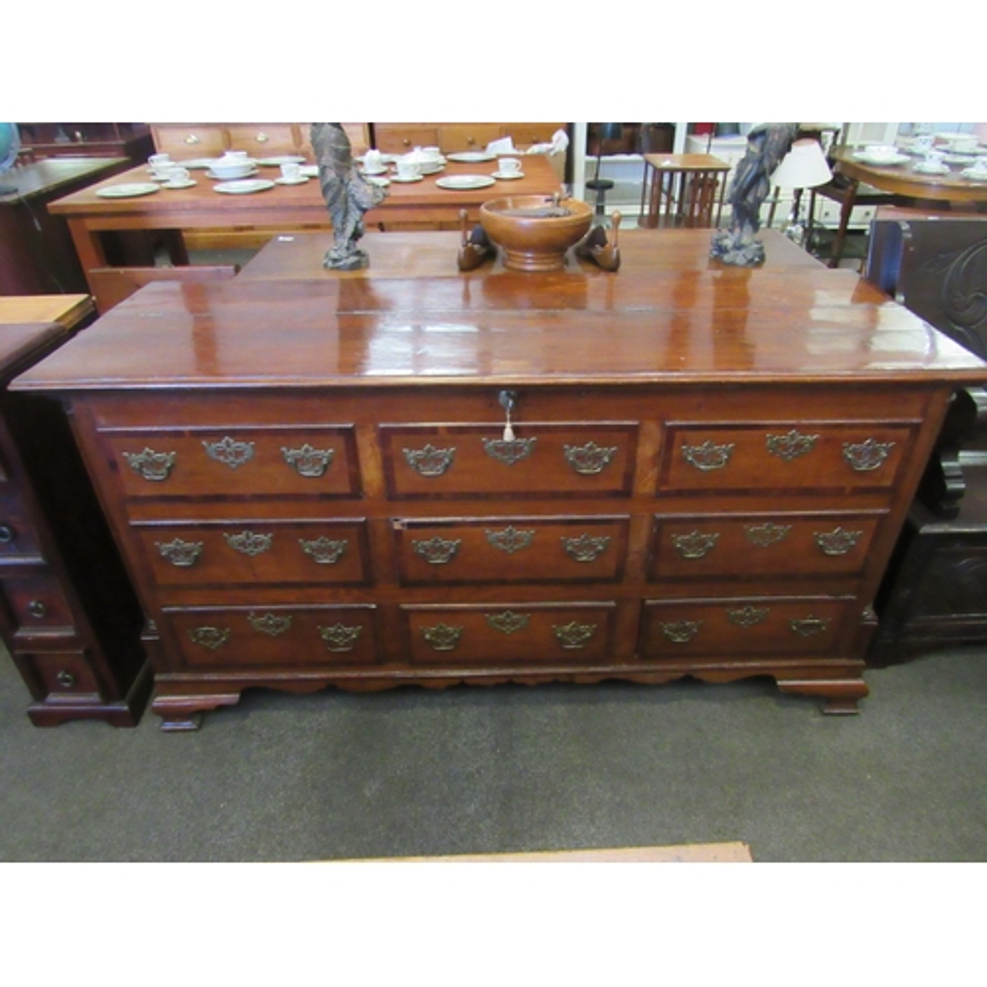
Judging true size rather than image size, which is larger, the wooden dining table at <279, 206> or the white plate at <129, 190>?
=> The wooden dining table
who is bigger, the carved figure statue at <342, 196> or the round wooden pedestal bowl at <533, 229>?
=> The carved figure statue
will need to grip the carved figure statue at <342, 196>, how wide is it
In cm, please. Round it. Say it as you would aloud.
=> Fourteen centimetres
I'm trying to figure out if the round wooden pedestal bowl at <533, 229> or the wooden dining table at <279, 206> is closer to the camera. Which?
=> The round wooden pedestal bowl
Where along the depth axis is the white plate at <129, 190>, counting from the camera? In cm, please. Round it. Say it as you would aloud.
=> Three hundred twenty-two centimetres
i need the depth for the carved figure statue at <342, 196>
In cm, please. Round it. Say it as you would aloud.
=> Two hundred two centimetres
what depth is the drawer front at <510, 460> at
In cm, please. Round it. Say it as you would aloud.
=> One hundred seventy-seven centimetres
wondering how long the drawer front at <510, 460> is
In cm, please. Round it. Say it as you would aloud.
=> Fifty centimetres
